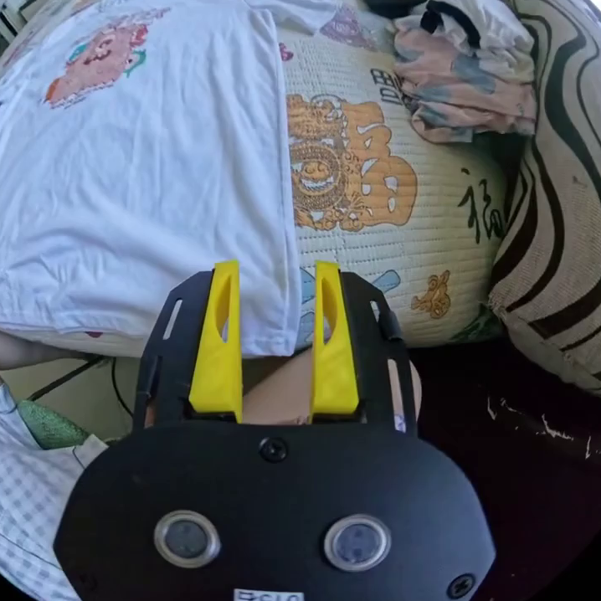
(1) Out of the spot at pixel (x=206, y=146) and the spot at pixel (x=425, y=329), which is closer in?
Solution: the spot at pixel (x=206, y=146)
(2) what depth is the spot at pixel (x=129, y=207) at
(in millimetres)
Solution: 182 millimeters
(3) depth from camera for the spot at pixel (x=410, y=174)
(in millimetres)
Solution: 240 millimeters
